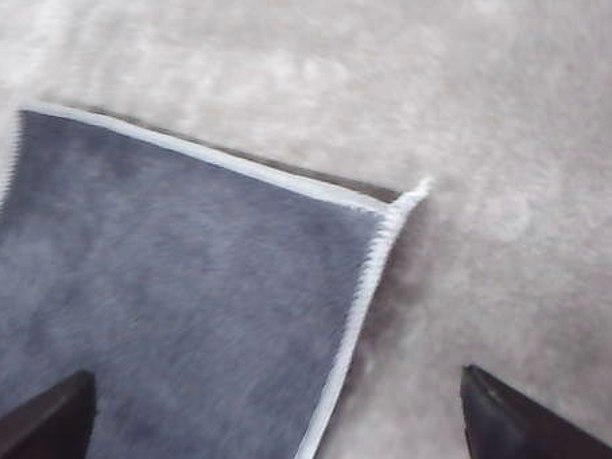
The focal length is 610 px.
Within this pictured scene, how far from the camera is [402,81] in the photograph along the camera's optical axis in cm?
22.3

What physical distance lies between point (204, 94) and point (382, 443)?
178 mm

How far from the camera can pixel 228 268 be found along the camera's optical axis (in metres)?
0.236

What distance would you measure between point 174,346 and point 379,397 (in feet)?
0.299

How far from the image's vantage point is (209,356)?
226mm

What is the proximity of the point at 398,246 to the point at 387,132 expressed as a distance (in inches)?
1.74

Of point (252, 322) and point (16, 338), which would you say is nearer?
point (252, 322)

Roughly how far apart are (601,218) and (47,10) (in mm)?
376

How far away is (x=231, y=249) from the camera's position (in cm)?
23.9

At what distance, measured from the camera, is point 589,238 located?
0.555 feet

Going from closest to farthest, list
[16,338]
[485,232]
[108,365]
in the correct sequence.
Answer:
[485,232] → [108,365] → [16,338]

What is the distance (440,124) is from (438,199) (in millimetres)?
28

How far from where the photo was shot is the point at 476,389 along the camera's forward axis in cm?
11.7

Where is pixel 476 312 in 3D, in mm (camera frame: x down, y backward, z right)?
(24, -178, 49)

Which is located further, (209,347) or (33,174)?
(33,174)

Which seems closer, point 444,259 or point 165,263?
point 444,259

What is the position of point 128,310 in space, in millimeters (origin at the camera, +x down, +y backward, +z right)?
(35, -260, -77)

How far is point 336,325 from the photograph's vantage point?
0.659 ft

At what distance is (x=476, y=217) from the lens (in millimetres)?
189

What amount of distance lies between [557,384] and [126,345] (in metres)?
0.168

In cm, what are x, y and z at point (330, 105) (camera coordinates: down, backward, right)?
(-4.8, -23.7, 1.0)

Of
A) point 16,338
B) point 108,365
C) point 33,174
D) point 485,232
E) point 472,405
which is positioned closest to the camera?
point 472,405

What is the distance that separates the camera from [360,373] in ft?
0.628
